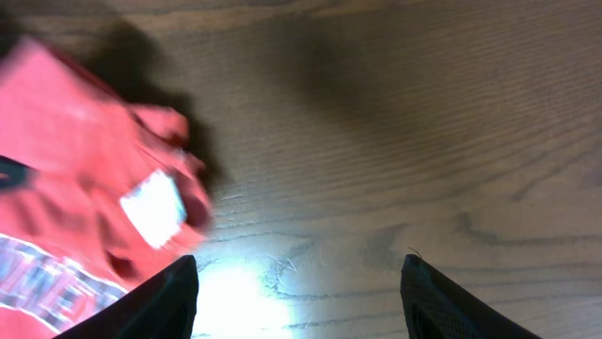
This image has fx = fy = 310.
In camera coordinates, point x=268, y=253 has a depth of 250 millimeters.
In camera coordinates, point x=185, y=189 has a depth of 225 millimeters.
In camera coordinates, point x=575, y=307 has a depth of 267 millimeters.
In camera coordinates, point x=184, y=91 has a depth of 242 millimeters.
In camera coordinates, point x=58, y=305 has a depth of 233 millimeters.
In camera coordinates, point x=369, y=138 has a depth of 252 millimeters.
